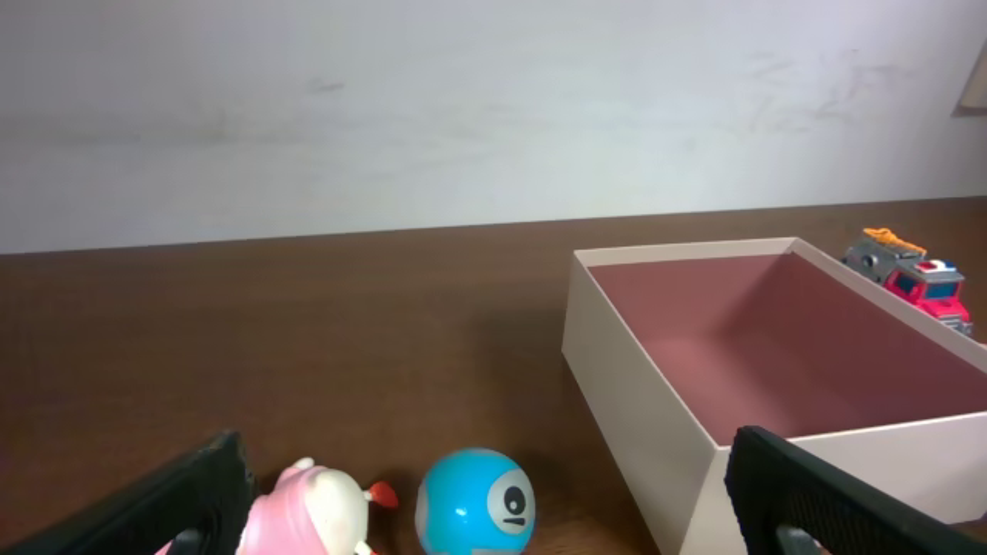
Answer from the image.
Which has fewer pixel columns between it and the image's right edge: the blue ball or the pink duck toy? the blue ball
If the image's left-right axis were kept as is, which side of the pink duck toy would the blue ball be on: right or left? right
